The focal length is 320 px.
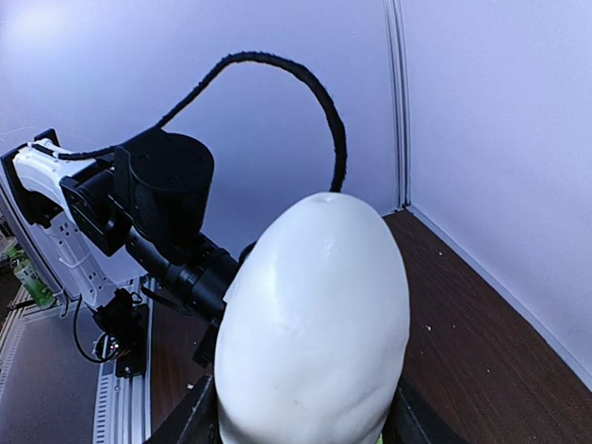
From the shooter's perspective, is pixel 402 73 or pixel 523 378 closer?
pixel 523 378

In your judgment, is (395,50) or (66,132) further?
(395,50)

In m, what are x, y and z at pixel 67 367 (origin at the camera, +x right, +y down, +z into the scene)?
(-0.522, 0.332, 0.549)

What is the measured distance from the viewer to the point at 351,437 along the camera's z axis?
69mm

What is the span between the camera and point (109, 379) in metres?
0.52

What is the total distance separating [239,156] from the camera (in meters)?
0.70

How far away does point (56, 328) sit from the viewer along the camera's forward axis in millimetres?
655

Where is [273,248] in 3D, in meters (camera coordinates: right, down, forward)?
(-0.005, 0.006, 0.074)

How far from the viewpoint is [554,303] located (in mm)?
434

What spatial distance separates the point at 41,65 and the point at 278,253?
725mm

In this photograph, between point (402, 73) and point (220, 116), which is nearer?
point (220, 116)

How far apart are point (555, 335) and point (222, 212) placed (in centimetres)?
77.3

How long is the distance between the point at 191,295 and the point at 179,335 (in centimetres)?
45.1

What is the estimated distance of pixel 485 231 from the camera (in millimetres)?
595

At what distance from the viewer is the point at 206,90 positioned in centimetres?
60.9

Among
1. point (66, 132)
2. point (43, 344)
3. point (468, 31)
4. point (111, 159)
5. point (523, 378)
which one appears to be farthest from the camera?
point (43, 344)

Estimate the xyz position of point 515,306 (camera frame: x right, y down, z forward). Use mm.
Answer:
(442, 172, 526)

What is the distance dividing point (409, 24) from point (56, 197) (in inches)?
29.53

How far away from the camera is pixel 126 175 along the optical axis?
0.20 metres

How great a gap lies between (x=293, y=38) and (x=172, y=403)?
755 mm

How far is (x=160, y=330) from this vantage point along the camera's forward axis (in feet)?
2.06

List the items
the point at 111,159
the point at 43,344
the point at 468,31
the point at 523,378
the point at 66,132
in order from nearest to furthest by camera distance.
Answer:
the point at 111,159
the point at 523,378
the point at 468,31
the point at 66,132
the point at 43,344

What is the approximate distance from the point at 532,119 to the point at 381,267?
518 mm
